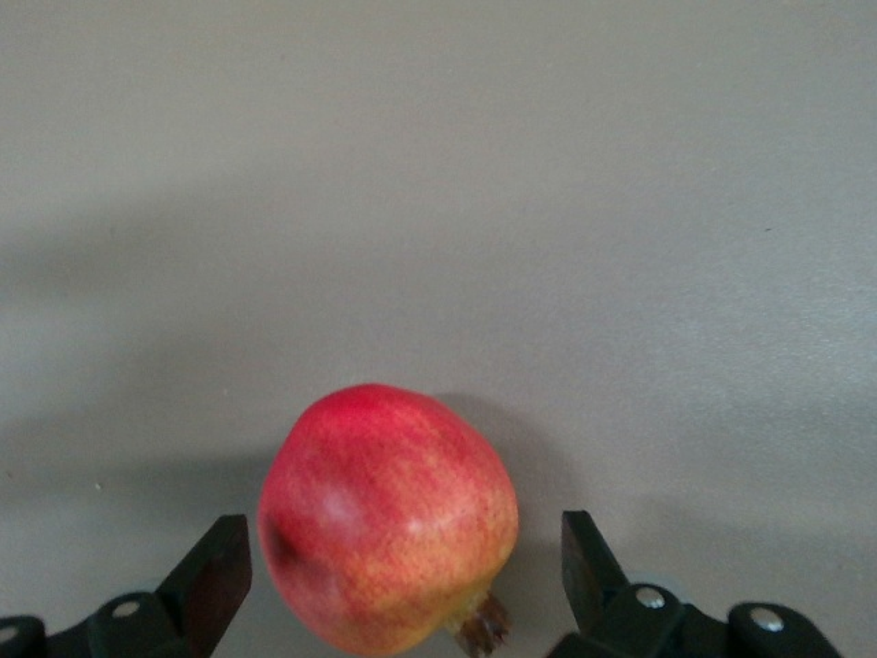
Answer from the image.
In the wrist camera view, aligning the jaws with the red fruit @ (389, 518) takes a move of 0.3 cm to the left and 1.5 cm up.
